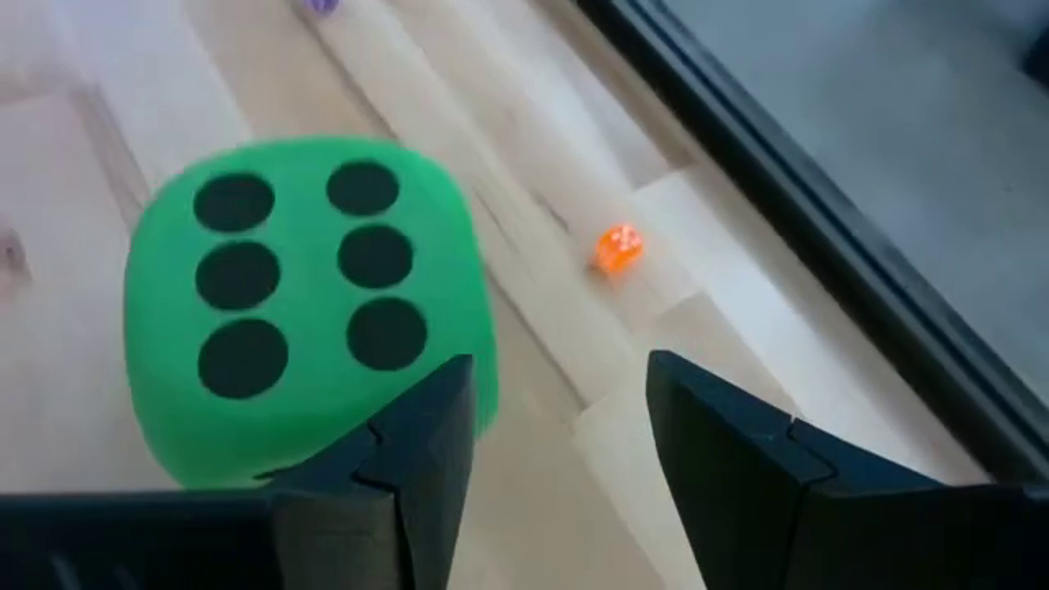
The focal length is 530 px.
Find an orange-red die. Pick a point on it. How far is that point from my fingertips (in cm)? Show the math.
Where the fingertips would meet: pixel (572, 384), depth ≈ 10.9 cm
Orange-red die: pixel (620, 246), depth ≈ 21.7 cm
Ahead = object depth − fingertip depth = 21.7 − 10.9 = 10.8 cm
Right of the fingertips ≈ 3.0 cm
Down from the fingertips ≈ -3.8 cm
Total distance = √(ahead² + right² + down²) = √(10.8² + 3.0² + (-3.8)²) = 11.8 cm
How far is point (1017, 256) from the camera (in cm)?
141.5
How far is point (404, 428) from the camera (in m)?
0.072
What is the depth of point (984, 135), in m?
1.619
